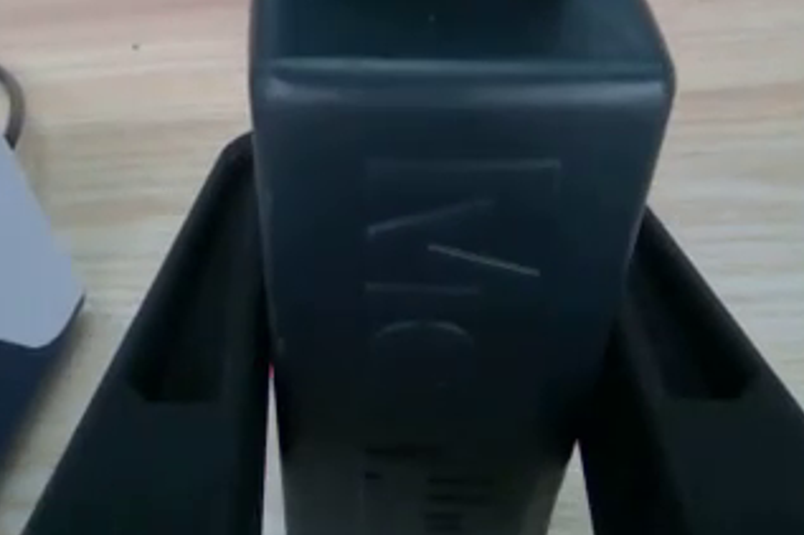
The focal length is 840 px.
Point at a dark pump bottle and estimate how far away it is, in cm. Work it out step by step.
Location: (465, 84)
Edge pixels: (259, 164), (653, 164)
Span in the image = 653 − 259 = 394 px
True span ≈ 3.1 cm
Depth = focal length × true span ÷ span in the image = 840 × 3.1 ÷ 394 = 6.6 cm
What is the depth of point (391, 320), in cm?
7.8
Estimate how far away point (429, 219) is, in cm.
7.0
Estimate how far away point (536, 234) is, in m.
0.071
